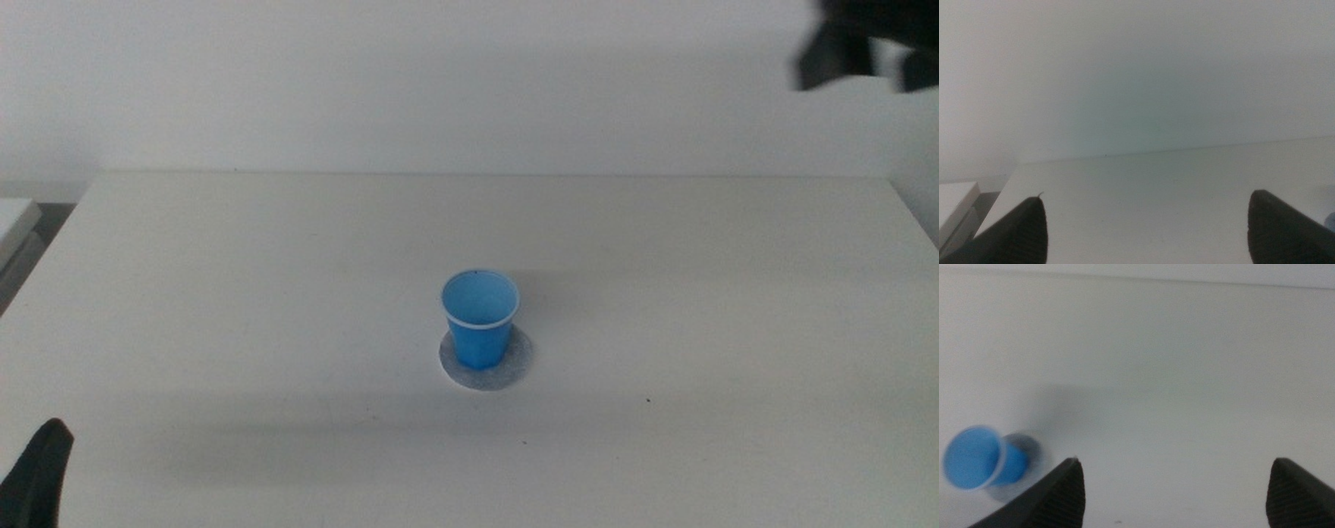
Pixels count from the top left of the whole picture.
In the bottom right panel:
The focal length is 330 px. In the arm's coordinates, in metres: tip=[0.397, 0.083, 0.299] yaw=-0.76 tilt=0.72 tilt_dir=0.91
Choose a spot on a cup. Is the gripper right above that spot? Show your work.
Cup: at (976, 458)
Spot straight below the gripper: (1185, 514)
Error right in the image ~ -0.233 m
Error up in the image ~ 0.058 m
Image right, in the arm's axes = (cos(yaw), sin(yaw)) = (cos(-0.76), sin(-0.76)) = (0.725, -0.689)
Image up, in the arm's axes = (-sin(yaw), cos(yaw)) = (0.689, 0.725)
Move = error right * image right + error up * image up = -0.233 * (0.725, -0.689) + 0.058 * (0.689, 0.725) = (-0.129, 0.203) m
New position = tip + move = (0.397, 0.083) + (-0.129, 0.203) = (0.268, 0.286) m
Distance to move = sqrt((-0.129)**2 + 0.203**2) = 0.241 m
Lined up (within 0.02 m)? 0.241 >= 0.02, so no
